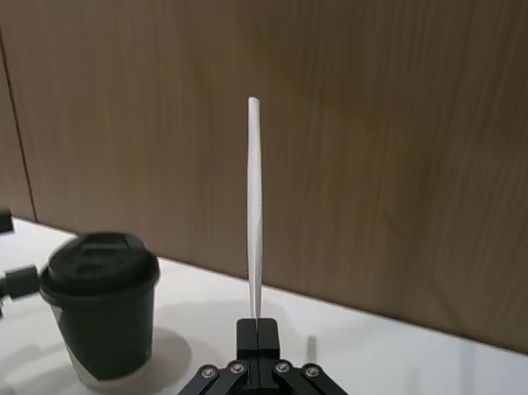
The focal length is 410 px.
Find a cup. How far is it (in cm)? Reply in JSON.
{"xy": [97, 281], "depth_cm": 27.5}
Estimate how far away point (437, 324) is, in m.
0.385
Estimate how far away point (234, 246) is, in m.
0.471
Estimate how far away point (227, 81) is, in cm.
40.9
